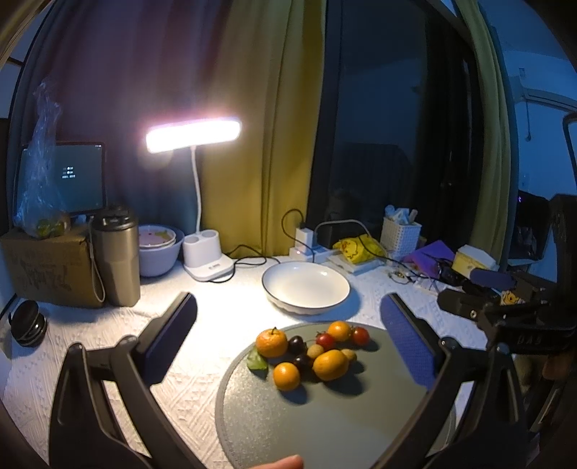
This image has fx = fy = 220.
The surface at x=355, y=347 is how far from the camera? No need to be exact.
Around 30 centimeters.
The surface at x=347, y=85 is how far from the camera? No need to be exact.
Around 57 centimeters.
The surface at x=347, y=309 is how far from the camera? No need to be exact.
Around 40 centimeters.
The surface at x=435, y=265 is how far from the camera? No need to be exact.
Around 51 centimeters.
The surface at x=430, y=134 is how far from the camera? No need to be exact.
Around 86 centimeters.
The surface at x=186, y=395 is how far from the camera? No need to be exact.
Around 19 centimeters.
